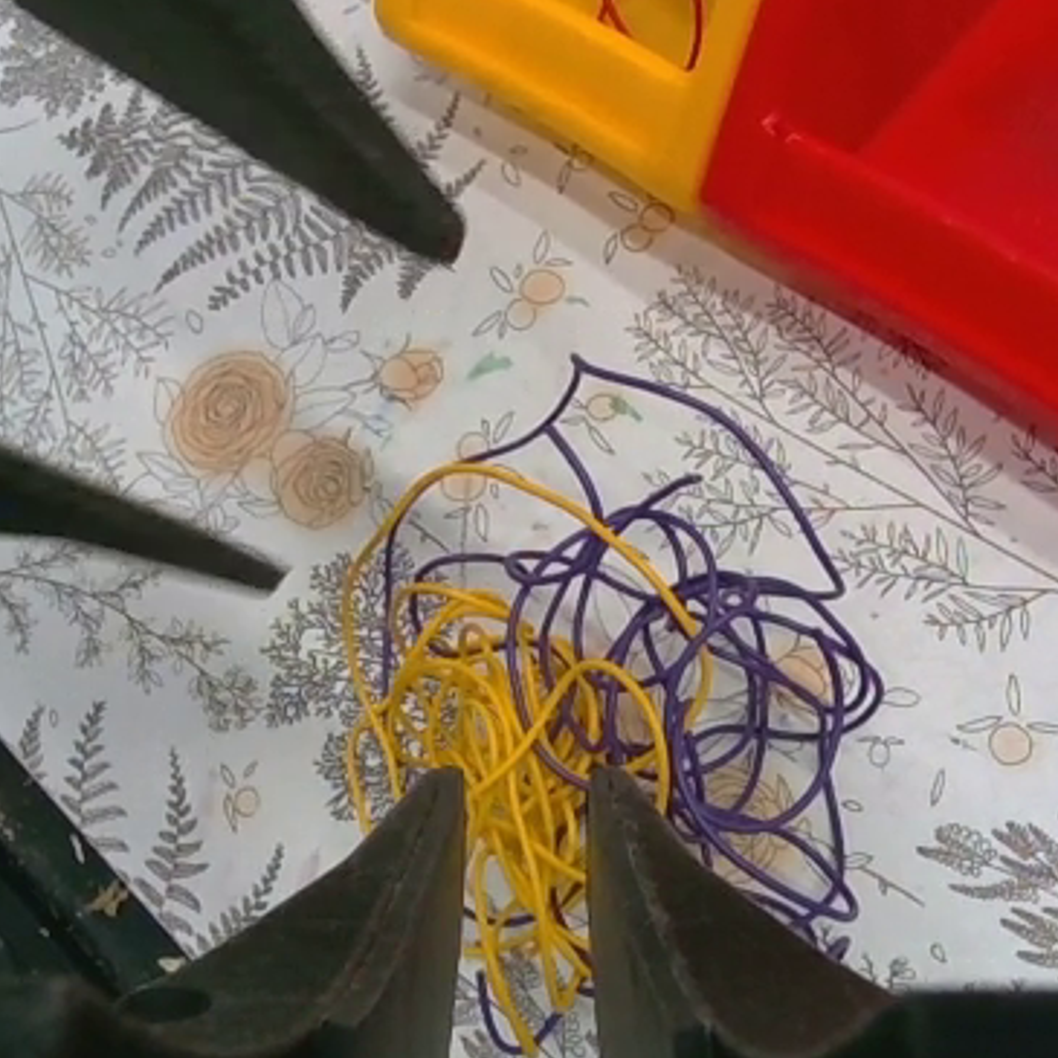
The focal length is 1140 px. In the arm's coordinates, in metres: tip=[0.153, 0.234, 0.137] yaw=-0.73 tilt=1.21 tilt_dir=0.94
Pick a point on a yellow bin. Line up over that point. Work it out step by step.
Yellow bin: at (491, 10)
Where the gripper would land: (675, 894)
Gap right in the picture ≈ -0.031 m
Gap up in the picture ≈ 0.224 m
Picture right, in the arm's axes = (cos(yaw), sin(yaw)) = (cos(-0.73), sin(-0.73)) = (0.745, -0.667)
Picture up, in the arm's axes = (-sin(yaw), cos(yaw)) = (0.667, 0.745)
Move = gap right × picture right + gap up × picture up = -0.031 × (0.745, -0.667) + 0.224 × (0.667, 0.745) = (0.126, 0.188) m
New position = tip + move = (0.153, 0.234) + (0.126, 0.188) = (0.279, 0.422) m
Distance to move = √(0.126² + 0.188²) = 0.226 m
Lined up to begin with (within 0.02 m)? 0.226 ≥ 0.02, so no
